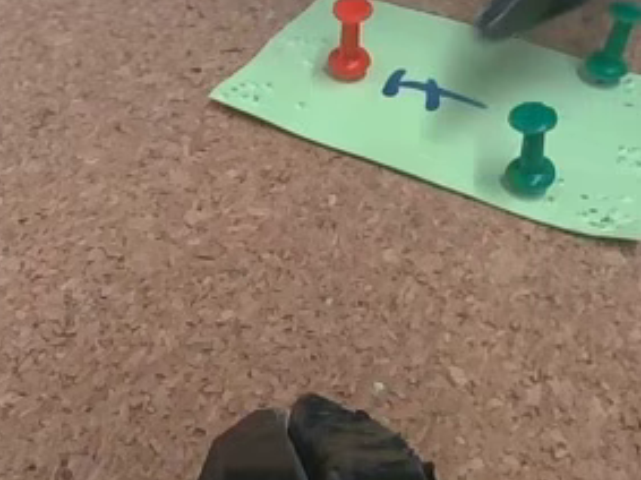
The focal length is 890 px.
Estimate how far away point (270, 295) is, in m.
0.126
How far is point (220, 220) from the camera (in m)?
0.136
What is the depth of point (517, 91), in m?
0.159
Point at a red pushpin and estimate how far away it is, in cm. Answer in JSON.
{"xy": [347, 62], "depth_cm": 16.0}
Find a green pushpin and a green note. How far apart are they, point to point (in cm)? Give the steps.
Green pushpin: pixel (605, 66), depth ≈ 15.9 cm
Green note: pixel (614, 141), depth ≈ 14.8 cm
Offset across the image ≈ 1.7 cm
Depth offset = 15.9 - 14.8 = 1.1 cm
Straight-line distance = √(offset across the image² + depth offset²) = √(1.7² + 1.1²) = 2.0 cm
